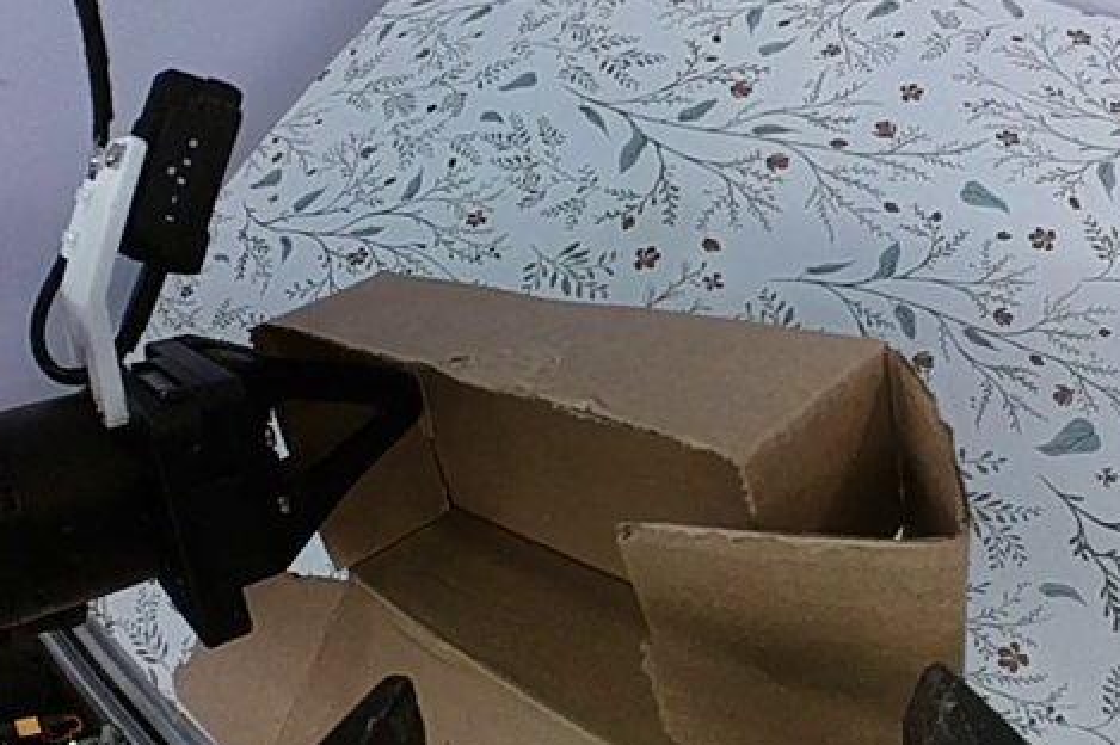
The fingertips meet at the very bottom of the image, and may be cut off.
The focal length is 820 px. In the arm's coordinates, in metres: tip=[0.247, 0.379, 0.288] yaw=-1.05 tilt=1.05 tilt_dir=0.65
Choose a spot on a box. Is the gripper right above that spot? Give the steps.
Box: at (657, 610)
Spot straight below the gripper: (717, 735)
Gap right in the image: about -0.005 m
Gap up in the image: about 0.019 m
Image right, in the arm's axes = (cos(yaw), sin(yaw)) = (cos(-1.05), sin(-1.05)) = (0.498, -0.867)
Image up, in the arm's axes = (-sin(yaw), cos(yaw)) = (0.867, 0.498)
Move = gap right * image right + gap up * image up = -0.005 * (0.498, -0.867) + 0.019 * (0.867, 0.498) = (0.014, 0.014) m
New position = tip + move = (0.247, 0.379) + (0.014, 0.014) = (0.261, 0.393) m
Length of the move = sqrt(0.014^2 + 0.014^2) = 0.01980 m
Lined up (within 0.02 m)? 0.01980 < 0.02, so yes
